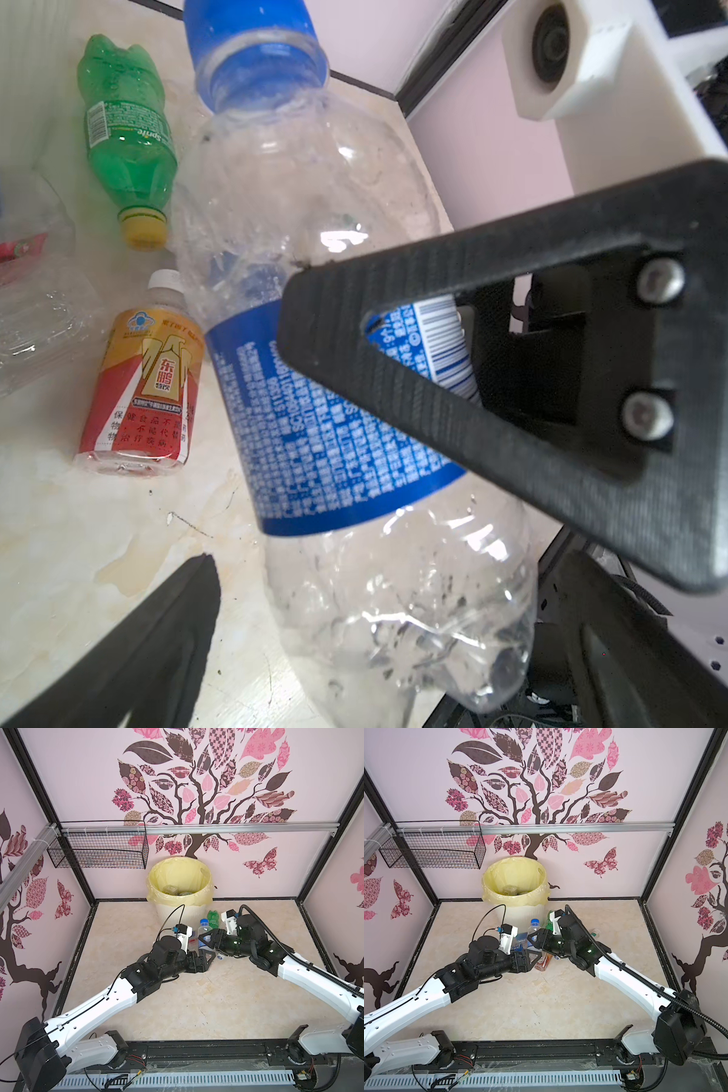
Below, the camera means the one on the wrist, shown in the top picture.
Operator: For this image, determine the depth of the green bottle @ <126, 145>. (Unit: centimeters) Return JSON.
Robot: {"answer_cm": 29.6}
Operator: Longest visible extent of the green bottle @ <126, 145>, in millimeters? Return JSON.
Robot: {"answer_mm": 161}
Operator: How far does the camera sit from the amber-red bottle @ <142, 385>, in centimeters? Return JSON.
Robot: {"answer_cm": 24.3}
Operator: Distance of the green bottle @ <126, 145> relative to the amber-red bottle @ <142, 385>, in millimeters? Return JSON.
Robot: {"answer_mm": 173}
